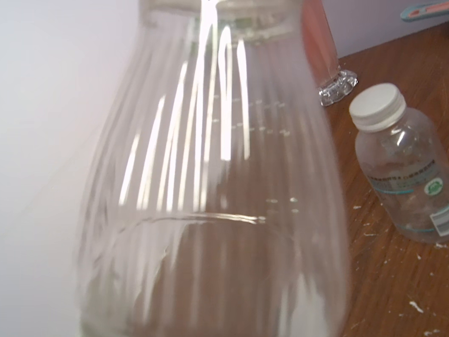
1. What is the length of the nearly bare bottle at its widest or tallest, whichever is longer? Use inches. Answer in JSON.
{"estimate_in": 6.8}
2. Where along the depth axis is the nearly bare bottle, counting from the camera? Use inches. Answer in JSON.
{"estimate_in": 10.1}
